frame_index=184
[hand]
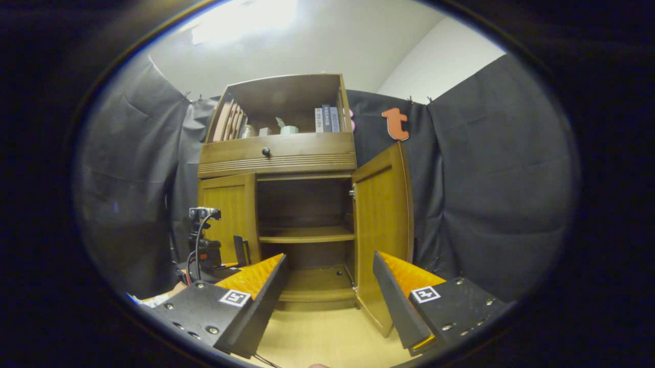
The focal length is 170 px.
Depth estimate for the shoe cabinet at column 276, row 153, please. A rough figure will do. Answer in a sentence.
The shoe cabinet at column 276, row 153 sits 52 centimeters from the camera.
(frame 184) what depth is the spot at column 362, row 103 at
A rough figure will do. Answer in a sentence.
Seen from the camera, the spot at column 362, row 103 lies at a depth of 112 centimeters.
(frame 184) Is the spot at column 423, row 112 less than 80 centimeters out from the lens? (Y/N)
N
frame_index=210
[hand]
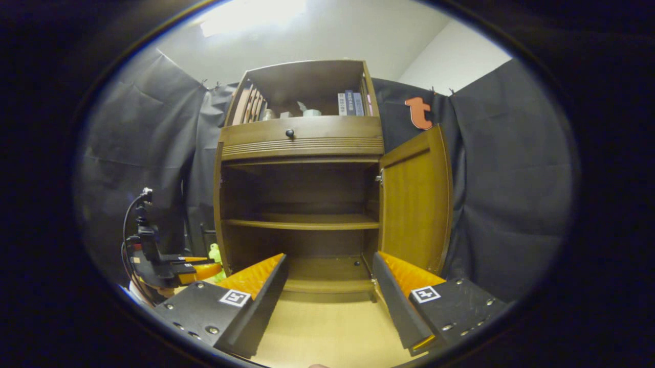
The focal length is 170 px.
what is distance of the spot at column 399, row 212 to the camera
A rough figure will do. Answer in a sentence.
The z-distance from the camera to the spot at column 399, row 212 is 39 centimeters.
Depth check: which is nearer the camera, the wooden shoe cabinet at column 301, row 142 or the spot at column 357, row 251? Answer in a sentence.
Looking at the wooden shoe cabinet at column 301, row 142 and the spot at column 357, row 251, what sits nearer the lens is the wooden shoe cabinet at column 301, row 142.
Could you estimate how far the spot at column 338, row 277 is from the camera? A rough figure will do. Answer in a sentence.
From the look of it, the spot at column 338, row 277 is 64 centimeters from the camera.
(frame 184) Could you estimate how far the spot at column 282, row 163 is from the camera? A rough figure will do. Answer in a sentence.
The camera is separated from the spot at column 282, row 163 by 52 centimeters.
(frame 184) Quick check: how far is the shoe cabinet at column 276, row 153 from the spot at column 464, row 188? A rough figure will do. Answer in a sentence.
Between the shoe cabinet at column 276, row 153 and the spot at column 464, row 188, the distance is 117 centimeters.
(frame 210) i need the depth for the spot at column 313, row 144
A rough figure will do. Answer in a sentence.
The camera sees the spot at column 313, row 144 at a depth of 50 centimeters.
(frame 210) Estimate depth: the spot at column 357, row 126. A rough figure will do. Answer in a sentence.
The spot at column 357, row 126 is at a depth of 51 centimeters.
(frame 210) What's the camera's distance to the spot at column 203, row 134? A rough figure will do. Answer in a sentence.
From the look of it, the spot at column 203, row 134 is 73 centimeters from the camera.
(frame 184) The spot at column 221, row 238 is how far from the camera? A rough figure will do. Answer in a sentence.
The depth of the spot at column 221, row 238 is 46 centimeters.
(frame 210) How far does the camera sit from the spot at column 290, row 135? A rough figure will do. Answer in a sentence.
The depth of the spot at column 290, row 135 is 48 centimeters.
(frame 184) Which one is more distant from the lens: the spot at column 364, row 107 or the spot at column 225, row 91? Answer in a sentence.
When the spot at column 364, row 107 and the spot at column 225, row 91 are compared by camera distance, the farther is the spot at column 364, row 107.
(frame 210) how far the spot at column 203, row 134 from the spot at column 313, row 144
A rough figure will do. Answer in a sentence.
A straight line from the spot at column 203, row 134 to the spot at column 313, row 144 would be 78 centimeters long.
